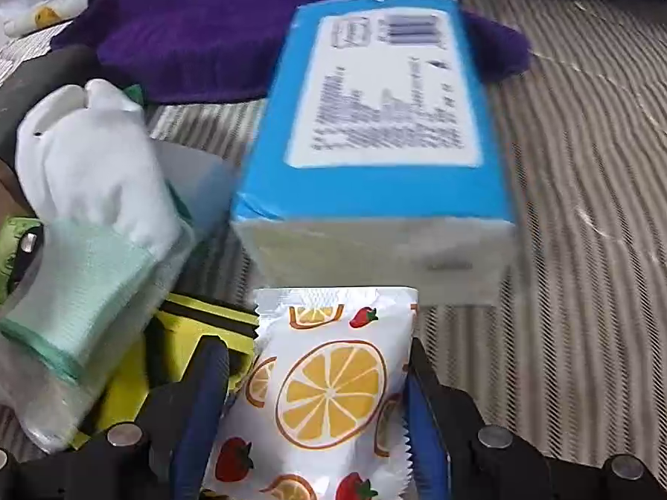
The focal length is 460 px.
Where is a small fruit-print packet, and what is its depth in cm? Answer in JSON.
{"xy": [310, 443], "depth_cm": 9.1}
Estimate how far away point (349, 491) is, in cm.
8.6
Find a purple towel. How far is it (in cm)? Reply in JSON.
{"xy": [199, 30], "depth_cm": 35.8}
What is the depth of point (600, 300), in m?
0.163
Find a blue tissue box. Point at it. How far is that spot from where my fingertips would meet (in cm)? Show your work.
Where the fingertips would meet: at (314, 358), depth: about 12.9 cm
Blue tissue box: at (373, 178), depth: about 14.2 cm
Forward = object depth - fingertip depth = 14.2 - 12.9 = 1.3 cm
Right of the fingertips: about 1.8 cm
Down from the fingertips: about -5.3 cm
Total distance = sqrt(forward^2 + right^2 + down^2) = sqrt(1.3^2 + 1.8^2 + (-5.3)^2) = 5.7 cm
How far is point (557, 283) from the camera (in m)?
0.172
